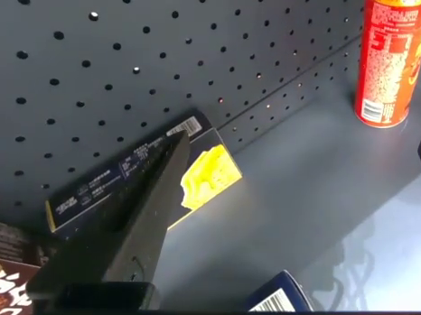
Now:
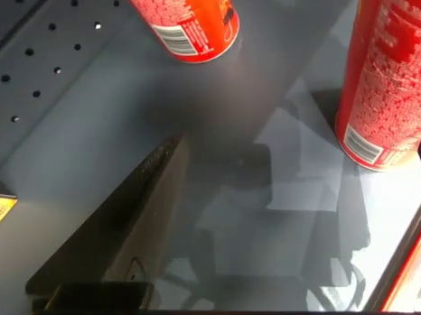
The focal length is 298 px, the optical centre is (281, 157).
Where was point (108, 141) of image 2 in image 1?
[306, 158]
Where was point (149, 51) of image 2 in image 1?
[343, 111]
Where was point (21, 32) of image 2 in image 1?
[288, 84]
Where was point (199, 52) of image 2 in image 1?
[381, 121]
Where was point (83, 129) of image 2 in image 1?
[291, 146]
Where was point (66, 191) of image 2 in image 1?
[273, 180]
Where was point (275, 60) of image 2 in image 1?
out of view
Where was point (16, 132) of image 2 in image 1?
[252, 136]
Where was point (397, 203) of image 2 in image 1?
out of view
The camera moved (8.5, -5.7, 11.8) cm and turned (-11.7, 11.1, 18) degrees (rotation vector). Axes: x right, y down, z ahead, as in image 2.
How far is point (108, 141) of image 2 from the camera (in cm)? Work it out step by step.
In image 1: (306, 158)
Lens distortion: small
With the camera's turn undone = (306, 158) rotated by (11.7, -11.1, -18) degrees = (238, 98)
Shift in x = 238 - 108 = 130 px
Pixels from centre = 238 - 281 = -43 px
Depth = (focal length · move right - pixels from centre · move ahead) / shift = (298 · 8.5 - (-43) · 11.8) / 130 = (2533 - (-507.4)) / 130 = 3040.4 / 130 = 23.4 cm
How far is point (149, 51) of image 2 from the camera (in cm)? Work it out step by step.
In image 1: (343, 111)
Lens distortion: small
With the camera's turn undone = (343, 111) rotated by (11.7, -11.1, -18) degrees = (259, 39)
Shift in x = 259 - 149 = 110 px
Pixels from centre = 259 - 281 = -22 px
Depth = (focal length · move right - pixels from centre · move ahead) / shift = (298 · 8.5 - (-22) · 11.8) / 110 = (2533 - (-259.6)) / 110 = 2792.6 / 110 = 25.4 cm
